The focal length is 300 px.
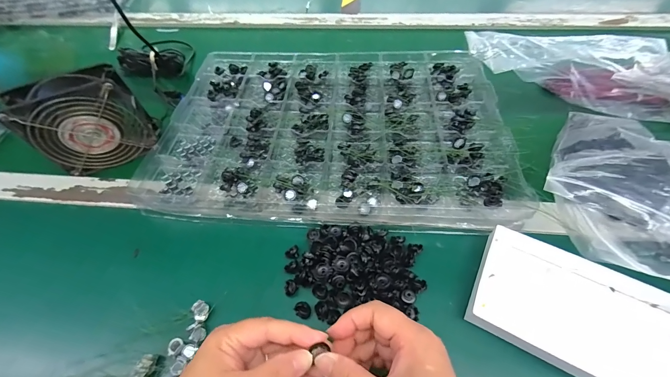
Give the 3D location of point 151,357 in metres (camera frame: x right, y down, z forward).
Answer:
(-0.162, 0.150, 0.269)

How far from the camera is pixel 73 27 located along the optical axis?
0.720 metres

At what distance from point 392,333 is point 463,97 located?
1.183 ft

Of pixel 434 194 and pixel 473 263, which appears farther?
pixel 434 194

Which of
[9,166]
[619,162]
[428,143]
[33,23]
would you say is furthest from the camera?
[33,23]

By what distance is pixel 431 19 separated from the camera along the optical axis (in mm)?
607

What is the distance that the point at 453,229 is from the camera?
333 millimetres

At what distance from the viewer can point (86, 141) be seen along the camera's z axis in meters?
0.387

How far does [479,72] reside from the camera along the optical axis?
46.3cm

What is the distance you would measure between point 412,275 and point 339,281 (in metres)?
0.073

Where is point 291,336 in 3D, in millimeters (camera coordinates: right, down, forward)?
(-31, 103, 212)

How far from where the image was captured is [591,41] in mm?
535

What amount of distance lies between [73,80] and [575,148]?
565mm

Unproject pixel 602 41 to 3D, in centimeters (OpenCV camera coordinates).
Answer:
(47.0, -25.8, 53.3)

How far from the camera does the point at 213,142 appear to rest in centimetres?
41.1

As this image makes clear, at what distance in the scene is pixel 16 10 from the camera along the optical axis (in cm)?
69.6

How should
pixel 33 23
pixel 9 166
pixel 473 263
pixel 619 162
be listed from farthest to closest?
pixel 33 23 → pixel 9 166 → pixel 473 263 → pixel 619 162

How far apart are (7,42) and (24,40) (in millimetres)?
52

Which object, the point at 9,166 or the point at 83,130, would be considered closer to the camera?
the point at 83,130

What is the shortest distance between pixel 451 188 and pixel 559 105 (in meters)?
0.262

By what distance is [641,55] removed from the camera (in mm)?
471

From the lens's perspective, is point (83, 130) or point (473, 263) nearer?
point (473, 263)
